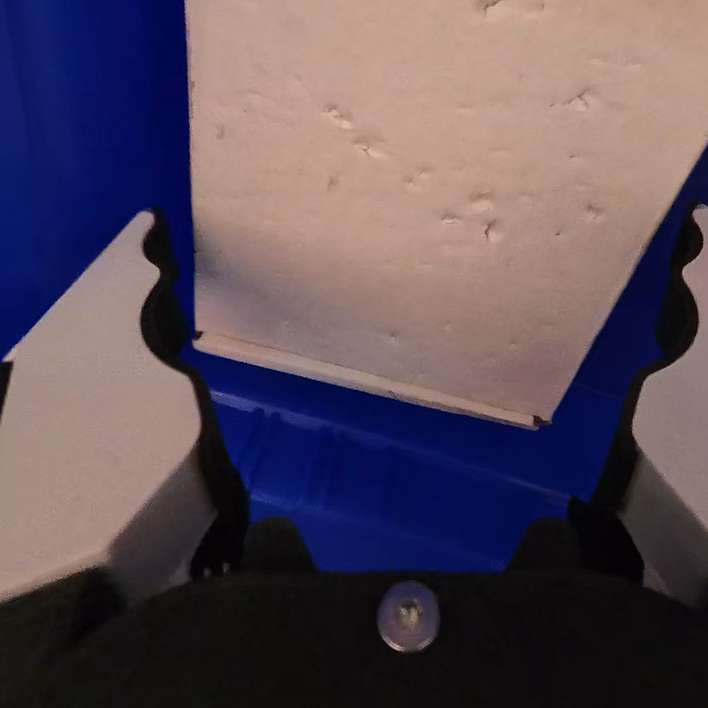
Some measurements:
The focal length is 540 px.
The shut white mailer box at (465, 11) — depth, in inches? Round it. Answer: 3 in
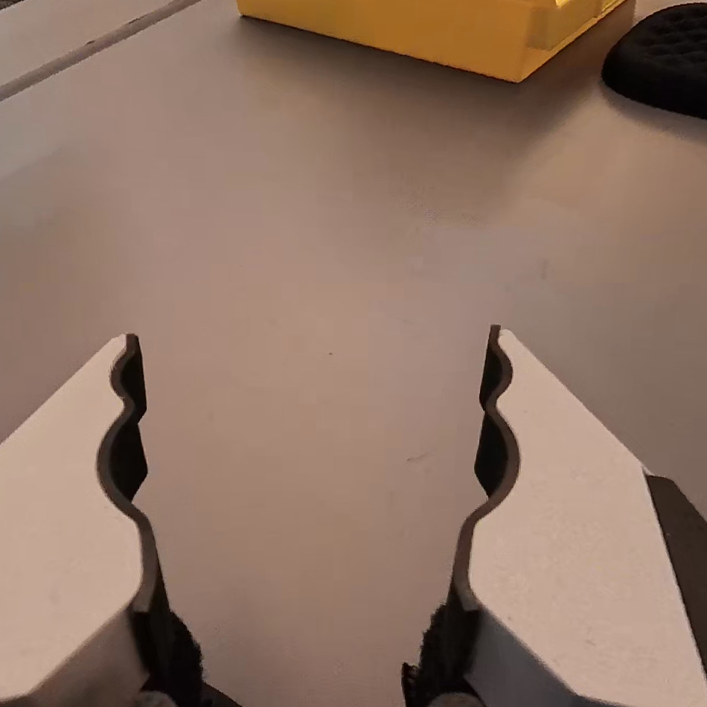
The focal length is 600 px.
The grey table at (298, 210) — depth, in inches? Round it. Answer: 13 in
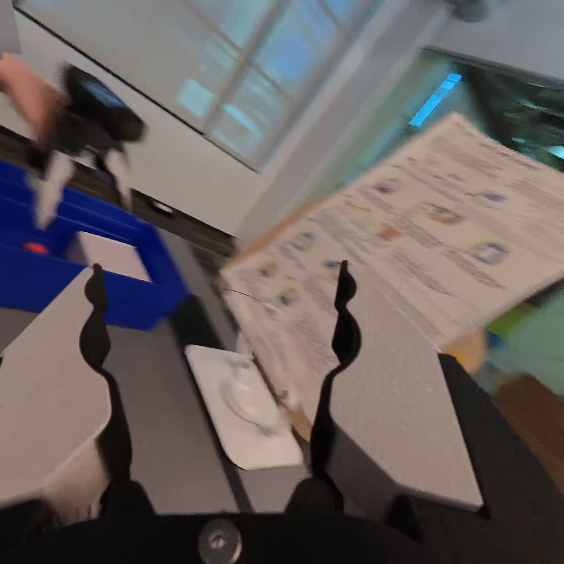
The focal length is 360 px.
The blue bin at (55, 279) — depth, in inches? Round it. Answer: 16 in
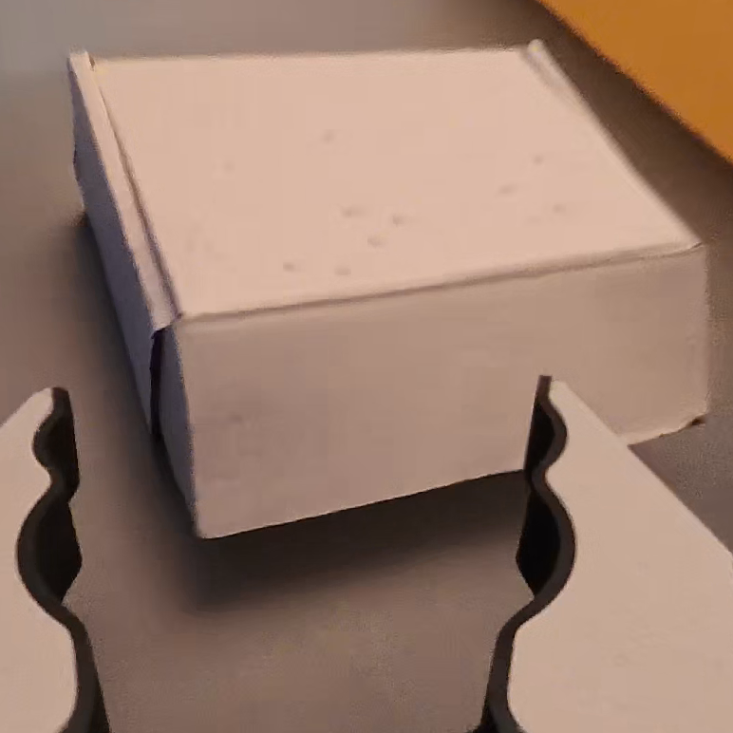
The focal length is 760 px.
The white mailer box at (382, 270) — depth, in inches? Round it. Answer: 7 in
